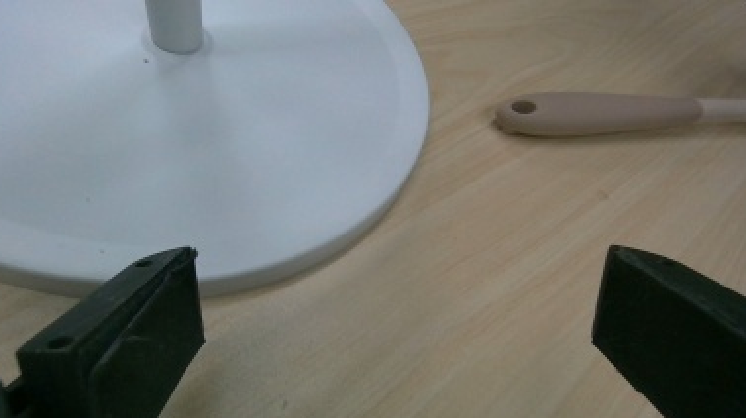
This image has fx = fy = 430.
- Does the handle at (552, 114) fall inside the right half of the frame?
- yes
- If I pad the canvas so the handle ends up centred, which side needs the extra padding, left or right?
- right
